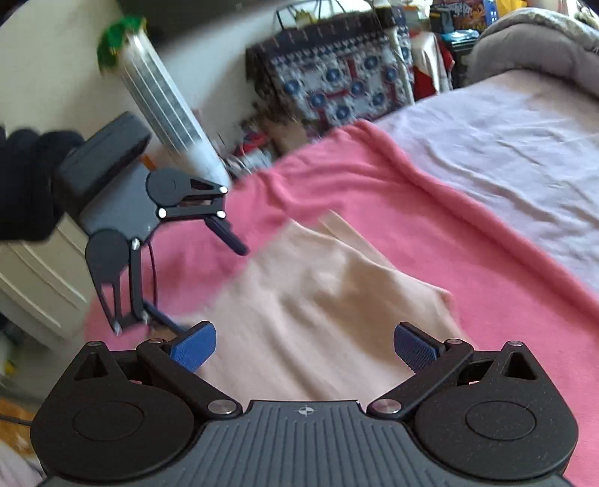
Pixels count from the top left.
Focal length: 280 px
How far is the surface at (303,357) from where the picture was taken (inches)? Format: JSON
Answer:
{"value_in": 6.7}
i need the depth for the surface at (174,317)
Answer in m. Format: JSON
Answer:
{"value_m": 0.232}
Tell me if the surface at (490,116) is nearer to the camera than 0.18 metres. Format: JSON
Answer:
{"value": false}
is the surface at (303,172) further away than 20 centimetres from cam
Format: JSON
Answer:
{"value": true}
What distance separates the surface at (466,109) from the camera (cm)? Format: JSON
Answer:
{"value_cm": 30.6}
